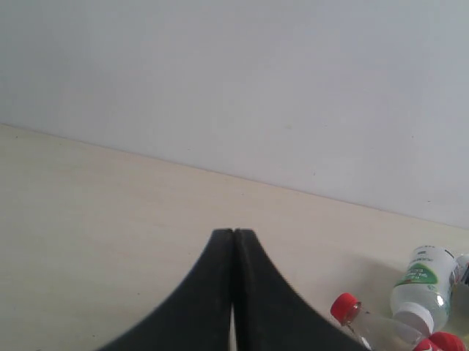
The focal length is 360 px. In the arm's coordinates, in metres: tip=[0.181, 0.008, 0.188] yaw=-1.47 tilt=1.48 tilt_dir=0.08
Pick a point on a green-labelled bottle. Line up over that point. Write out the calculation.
Green-labelled bottle: pixel (421, 289)
Spot straight below the gripper: below the image
Gap right in the image ≈ 0.264 m
Gap up in the image ≈ 0.220 m
Image right, in the arm's axes = (cos(yaw), sin(yaw)) = (cos(-1.47), sin(-1.47)) = (0.101, -0.995)
Image up, in the arm's axes = (-sin(yaw), cos(yaw)) = (0.995, 0.101)
Move = gap right · image right + gap up · image up = 0.264 · (0.101, -0.995) + 0.220 · (0.995, 0.101) = (0.246, -0.240) m
Goal = tip + move = (0.181, 0.008) + (0.246, -0.240) = (0.427, -0.232) m
Distance to move = √(0.246² + (-0.240)²) = 0.344 m
Lined up to begin with (within 0.02 m)? 0.344 ≥ 0.02, so no
